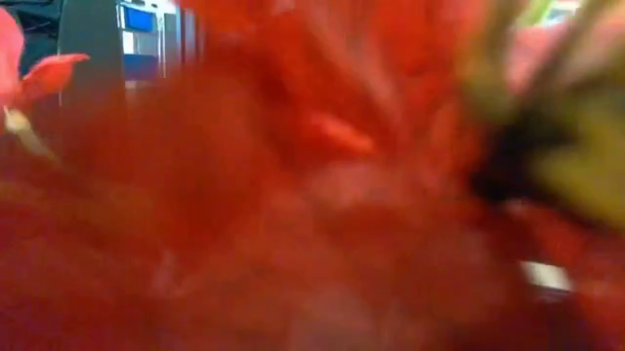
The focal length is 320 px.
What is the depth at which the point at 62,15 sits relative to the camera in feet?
1.458

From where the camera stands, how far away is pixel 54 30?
44.9 centimetres
